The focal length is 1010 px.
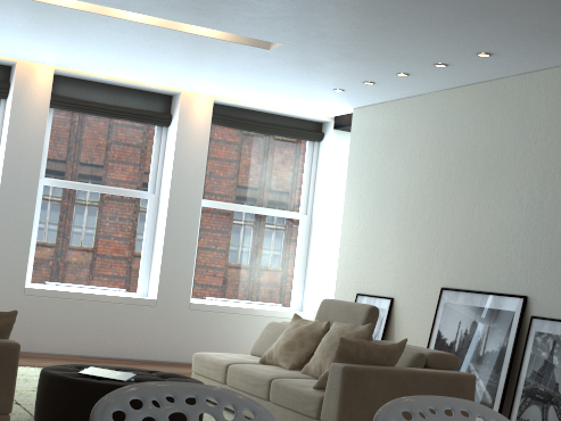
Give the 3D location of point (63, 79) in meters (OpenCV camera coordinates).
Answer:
(-2.39, -1.44, 11.02)

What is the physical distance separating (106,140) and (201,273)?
1895 millimetres

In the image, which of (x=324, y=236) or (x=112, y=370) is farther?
(x=324, y=236)

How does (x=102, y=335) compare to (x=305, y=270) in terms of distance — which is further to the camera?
(x=305, y=270)

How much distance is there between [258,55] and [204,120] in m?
2.64

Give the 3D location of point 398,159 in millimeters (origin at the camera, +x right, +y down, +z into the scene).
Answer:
(1189, -510, 10137)

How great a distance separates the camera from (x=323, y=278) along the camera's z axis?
12.0 meters

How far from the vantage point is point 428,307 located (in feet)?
30.7

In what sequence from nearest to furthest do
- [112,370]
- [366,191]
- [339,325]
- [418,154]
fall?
1. [112,370]
2. [339,325]
3. [418,154]
4. [366,191]

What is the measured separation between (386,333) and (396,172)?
63.3 inches

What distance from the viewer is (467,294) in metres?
8.82

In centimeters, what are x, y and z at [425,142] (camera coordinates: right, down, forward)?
(140, -66, 975)

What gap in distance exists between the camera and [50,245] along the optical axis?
36.1 ft

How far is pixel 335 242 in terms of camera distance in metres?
12.1

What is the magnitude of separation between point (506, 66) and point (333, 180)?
4.09 metres

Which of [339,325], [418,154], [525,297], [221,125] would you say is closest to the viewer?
[339,325]

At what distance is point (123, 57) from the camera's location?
9647mm

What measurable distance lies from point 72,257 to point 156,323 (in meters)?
1.18

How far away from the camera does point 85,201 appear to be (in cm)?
1117

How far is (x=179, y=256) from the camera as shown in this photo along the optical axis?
37.0 ft

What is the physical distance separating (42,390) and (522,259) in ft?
13.3

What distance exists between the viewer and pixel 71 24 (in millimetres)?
8471

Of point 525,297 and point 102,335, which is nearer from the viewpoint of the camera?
point 525,297
